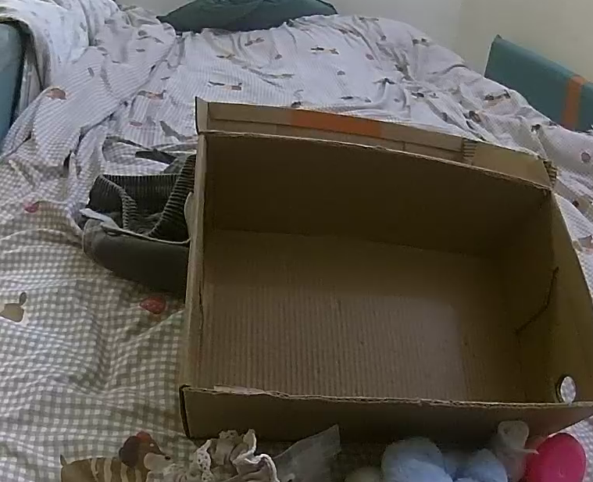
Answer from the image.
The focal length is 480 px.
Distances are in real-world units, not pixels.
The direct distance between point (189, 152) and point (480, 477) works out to 558 mm.
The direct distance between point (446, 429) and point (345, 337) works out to 114 mm.
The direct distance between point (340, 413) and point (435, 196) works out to 207 mm.
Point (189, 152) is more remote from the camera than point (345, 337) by 307 mm.
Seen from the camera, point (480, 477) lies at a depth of 244 mm.
